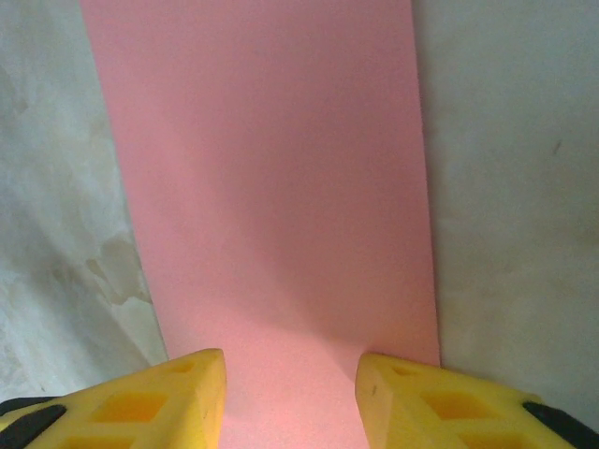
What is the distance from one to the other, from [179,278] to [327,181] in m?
0.066

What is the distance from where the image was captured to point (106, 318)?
0.158 m

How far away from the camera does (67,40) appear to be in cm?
11.8

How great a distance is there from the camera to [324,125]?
79mm

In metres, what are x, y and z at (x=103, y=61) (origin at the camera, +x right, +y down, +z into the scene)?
(-0.060, -0.051, 0.111)

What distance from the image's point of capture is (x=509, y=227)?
6.5cm

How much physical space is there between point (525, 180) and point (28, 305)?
0.799ft

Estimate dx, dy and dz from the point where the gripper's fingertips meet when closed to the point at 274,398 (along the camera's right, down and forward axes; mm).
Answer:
(-8, 17, 19)

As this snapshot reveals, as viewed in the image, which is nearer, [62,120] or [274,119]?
[274,119]

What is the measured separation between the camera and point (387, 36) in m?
0.067

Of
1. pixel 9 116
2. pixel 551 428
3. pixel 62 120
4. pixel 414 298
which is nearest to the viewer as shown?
pixel 551 428

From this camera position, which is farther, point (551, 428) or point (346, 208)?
point (346, 208)

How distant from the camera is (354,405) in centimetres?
9.6

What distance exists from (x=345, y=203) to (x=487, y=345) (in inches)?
1.60

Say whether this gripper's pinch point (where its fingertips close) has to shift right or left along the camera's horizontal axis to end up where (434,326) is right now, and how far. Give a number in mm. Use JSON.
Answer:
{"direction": "right", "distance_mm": 28}

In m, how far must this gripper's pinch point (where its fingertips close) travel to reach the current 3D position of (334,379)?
0.011

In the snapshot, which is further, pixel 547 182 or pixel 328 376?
pixel 328 376

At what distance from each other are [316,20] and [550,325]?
0.239 feet

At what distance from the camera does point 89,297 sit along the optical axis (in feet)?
0.528

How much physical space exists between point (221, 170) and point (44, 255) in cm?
13.0

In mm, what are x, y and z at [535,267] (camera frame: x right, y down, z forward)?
(42, 7, 64)

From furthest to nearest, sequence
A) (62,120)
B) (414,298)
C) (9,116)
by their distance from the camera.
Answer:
1. (9,116)
2. (62,120)
3. (414,298)

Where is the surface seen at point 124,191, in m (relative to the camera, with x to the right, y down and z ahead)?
(-0.059, -0.013, 0.124)

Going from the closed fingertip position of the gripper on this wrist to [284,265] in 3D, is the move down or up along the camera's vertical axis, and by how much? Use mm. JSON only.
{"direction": "up", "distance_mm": 26}

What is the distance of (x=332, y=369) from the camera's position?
0.097 metres

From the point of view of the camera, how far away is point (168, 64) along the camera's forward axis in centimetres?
9.7

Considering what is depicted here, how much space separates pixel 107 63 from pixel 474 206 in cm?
11.0
